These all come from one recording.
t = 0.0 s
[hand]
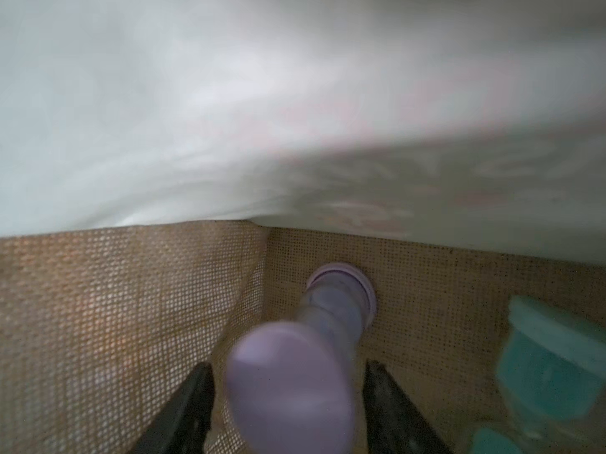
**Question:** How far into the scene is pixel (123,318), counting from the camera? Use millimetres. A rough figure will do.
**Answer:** About 98 millimetres.

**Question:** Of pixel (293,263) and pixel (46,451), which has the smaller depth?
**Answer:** Pixel (46,451).

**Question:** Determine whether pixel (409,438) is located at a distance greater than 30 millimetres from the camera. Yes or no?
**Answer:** Yes.

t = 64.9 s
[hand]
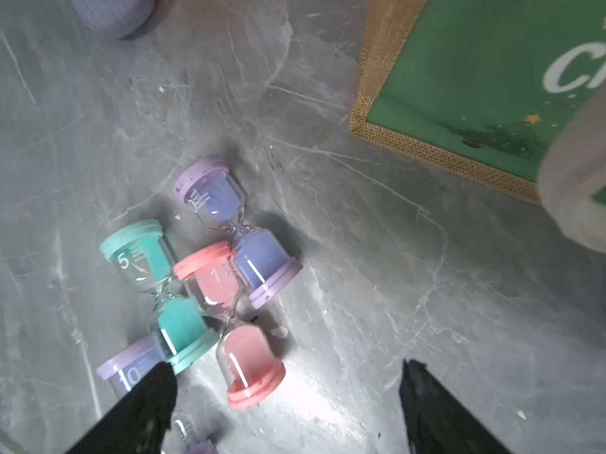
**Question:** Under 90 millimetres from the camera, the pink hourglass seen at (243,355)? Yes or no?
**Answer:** No.

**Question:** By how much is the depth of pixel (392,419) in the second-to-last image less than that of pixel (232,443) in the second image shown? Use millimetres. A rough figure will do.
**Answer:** 140 millimetres.

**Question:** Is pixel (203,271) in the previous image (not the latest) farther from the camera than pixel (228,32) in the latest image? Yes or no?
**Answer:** No.

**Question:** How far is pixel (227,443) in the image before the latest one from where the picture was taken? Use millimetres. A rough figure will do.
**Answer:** About 152 millimetres.

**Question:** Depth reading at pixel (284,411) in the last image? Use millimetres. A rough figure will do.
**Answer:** About 220 millimetres.

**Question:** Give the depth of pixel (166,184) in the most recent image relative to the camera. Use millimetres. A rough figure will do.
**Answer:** About 227 millimetres.

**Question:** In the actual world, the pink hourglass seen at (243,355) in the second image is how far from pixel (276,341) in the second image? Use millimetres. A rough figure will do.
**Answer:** About 34 millimetres.

